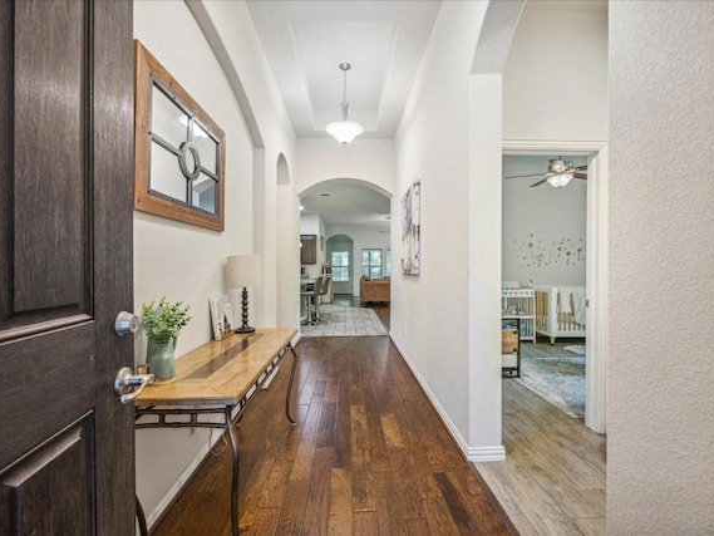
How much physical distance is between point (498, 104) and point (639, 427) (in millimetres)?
1884

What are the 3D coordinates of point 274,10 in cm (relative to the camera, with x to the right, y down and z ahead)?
(-71, -220, 299)

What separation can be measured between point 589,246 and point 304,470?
2529 millimetres

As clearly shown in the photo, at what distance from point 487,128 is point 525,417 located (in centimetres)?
216

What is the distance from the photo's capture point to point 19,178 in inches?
22.2

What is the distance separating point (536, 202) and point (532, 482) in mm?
5102

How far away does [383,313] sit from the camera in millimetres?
8845

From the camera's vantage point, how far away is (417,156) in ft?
12.5

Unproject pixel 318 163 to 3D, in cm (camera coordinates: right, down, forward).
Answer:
(-61, -164, 551)

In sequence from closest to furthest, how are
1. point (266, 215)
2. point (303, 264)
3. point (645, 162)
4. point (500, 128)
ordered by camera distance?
1. point (645, 162)
2. point (500, 128)
3. point (266, 215)
4. point (303, 264)

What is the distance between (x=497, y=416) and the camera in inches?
84.8

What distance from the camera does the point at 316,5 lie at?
2.93m

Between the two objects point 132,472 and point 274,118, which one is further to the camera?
point 274,118

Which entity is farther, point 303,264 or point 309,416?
point 303,264

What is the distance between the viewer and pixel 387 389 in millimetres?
3362

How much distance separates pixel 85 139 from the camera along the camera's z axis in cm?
70

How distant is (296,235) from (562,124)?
3.94 metres

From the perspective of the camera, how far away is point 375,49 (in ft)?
11.7

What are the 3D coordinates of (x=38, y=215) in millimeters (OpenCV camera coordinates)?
(-547, -90, 598)

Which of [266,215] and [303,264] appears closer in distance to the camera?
[266,215]

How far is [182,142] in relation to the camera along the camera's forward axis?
186cm

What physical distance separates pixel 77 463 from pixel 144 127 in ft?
4.46

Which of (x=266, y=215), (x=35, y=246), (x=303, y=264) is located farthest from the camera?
(x=303, y=264)
